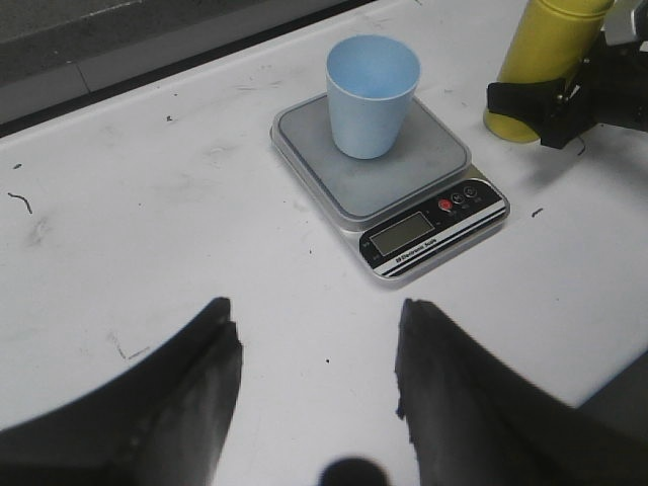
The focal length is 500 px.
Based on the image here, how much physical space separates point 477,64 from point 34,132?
481 millimetres

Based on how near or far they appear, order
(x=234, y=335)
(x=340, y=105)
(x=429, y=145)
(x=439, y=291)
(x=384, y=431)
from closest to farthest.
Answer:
(x=234, y=335) < (x=384, y=431) < (x=340, y=105) < (x=439, y=291) < (x=429, y=145)

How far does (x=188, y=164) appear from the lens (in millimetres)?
481

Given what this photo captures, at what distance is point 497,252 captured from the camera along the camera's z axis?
0.436m

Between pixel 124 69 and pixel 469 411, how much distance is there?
20.87 inches

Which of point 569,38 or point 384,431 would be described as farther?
point 569,38

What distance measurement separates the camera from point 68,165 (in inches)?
18.70

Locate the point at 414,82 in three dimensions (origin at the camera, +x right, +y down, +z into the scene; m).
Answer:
(0.070, -0.108, 0.390)

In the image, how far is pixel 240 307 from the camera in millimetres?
400

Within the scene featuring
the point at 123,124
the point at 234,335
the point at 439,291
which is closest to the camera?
the point at 234,335

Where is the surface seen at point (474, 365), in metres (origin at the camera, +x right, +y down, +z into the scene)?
(0.026, 0.025, 0.086)

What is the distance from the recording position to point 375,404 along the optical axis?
1.182ft

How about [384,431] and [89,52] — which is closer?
[384,431]

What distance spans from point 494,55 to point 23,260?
1.750 feet

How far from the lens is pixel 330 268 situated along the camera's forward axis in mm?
421

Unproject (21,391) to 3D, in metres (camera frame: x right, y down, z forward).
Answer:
(-0.217, 0.122, 0.358)

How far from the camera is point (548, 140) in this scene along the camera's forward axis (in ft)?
1.385

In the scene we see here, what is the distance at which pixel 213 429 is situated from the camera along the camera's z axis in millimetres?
99

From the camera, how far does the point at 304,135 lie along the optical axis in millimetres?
456

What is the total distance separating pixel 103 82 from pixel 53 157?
0.318 feet

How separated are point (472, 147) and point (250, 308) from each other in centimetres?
27.6

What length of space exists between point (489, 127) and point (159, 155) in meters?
0.335
